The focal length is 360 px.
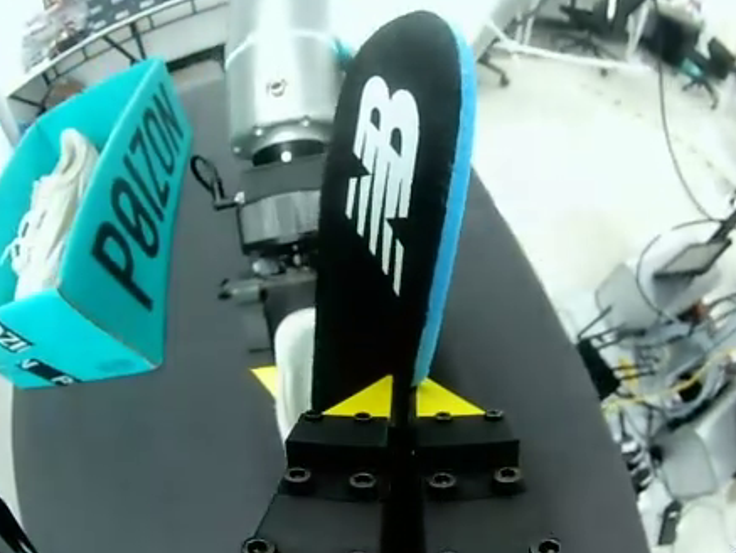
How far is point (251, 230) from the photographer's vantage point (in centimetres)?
19.1

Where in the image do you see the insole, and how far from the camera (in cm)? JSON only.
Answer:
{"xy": [393, 167], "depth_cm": 11.4}

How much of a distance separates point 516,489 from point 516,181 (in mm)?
1581

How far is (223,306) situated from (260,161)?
16.7 centimetres

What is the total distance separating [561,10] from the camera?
2008 mm

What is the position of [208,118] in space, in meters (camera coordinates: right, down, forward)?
(-0.290, -0.268, 0.539)

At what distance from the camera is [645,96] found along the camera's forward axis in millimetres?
1917

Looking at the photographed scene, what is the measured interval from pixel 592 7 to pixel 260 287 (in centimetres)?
352.9

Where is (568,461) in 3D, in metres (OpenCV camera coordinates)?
(0.168, 0.167, 0.245)

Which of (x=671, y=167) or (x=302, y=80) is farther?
(x=671, y=167)

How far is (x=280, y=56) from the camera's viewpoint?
0.718 feet

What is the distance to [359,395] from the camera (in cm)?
10.9

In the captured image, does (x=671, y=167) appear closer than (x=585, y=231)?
No

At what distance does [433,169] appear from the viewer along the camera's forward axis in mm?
97

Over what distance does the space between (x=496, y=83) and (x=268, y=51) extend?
2178 mm

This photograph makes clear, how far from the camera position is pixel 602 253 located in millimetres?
1197

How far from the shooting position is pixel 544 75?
2001 millimetres

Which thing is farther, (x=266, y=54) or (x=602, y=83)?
(x=602, y=83)
